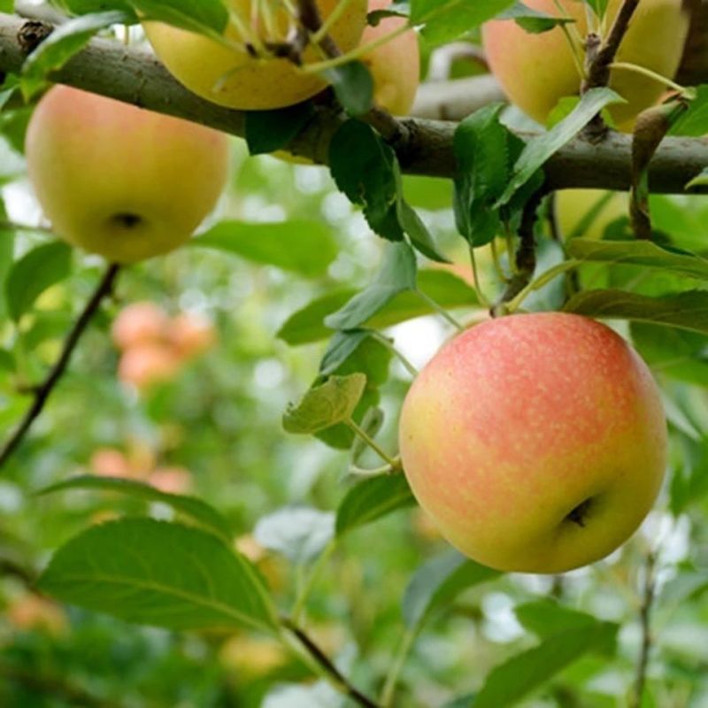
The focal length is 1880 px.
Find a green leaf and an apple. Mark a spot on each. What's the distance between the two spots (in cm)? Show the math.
Green leaf: pixel (160, 577), depth ≈ 65.5 cm
Apple: pixel (534, 442), depth ≈ 50.0 cm
Offset across the image ≈ 12.7 cm
Depth offset = 65.5 - 50.0 = 15.5 cm
Total distance = √(offset across the image² + depth offset²) = √(12.7² + 15.5²) = 20.0 cm
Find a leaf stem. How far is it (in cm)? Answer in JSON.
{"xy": [373, 443], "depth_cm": 54.6}
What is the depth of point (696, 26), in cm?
61.5
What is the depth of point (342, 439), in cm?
58.2
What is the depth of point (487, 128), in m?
0.53
